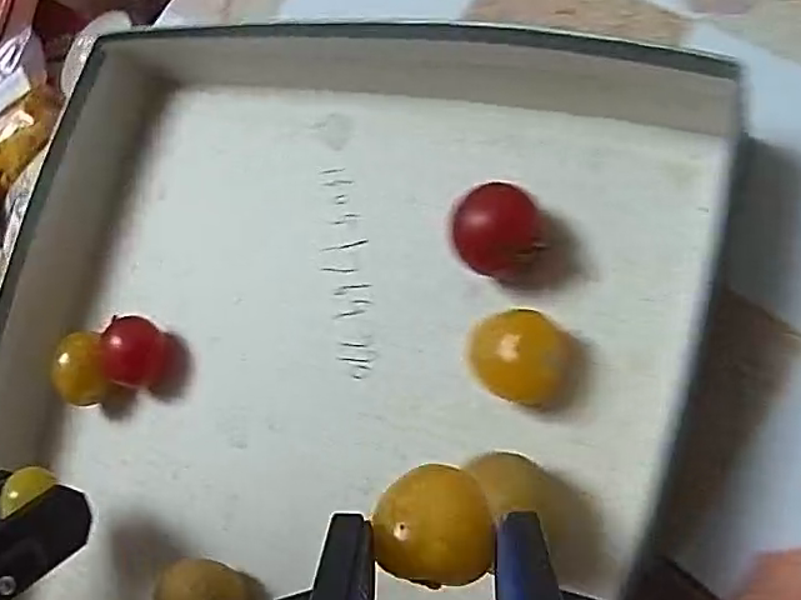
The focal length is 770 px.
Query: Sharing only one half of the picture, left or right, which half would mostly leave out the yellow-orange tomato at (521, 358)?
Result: left
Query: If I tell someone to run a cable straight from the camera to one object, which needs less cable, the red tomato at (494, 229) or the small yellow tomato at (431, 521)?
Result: the small yellow tomato
